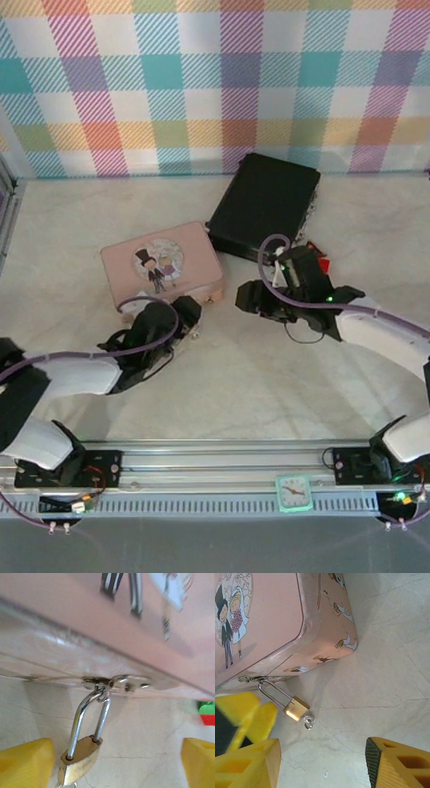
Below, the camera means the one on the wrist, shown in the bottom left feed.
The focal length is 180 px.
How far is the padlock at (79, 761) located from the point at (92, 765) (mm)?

18 mm

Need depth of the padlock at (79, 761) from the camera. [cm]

10.5 cm

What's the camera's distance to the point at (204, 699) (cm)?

13.5 cm

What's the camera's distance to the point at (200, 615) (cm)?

11.7 cm

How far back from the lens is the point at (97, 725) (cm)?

10.9 cm

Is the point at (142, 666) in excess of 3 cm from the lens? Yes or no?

yes

